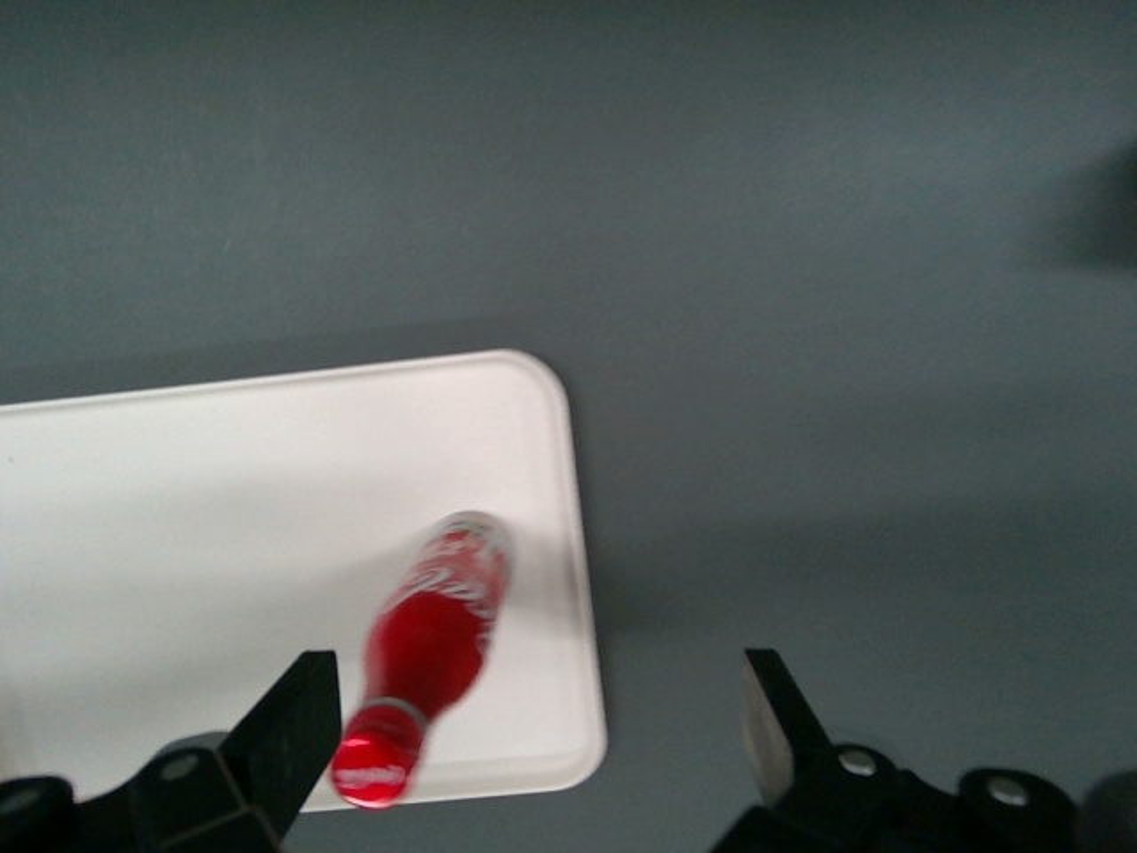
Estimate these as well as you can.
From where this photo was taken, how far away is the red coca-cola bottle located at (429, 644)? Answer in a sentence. The red coca-cola bottle located at (429, 644) has a depth from the camera of 25.7cm.
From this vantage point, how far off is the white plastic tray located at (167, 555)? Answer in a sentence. From where the picture was taken, the white plastic tray located at (167, 555) is about 38.3cm away.
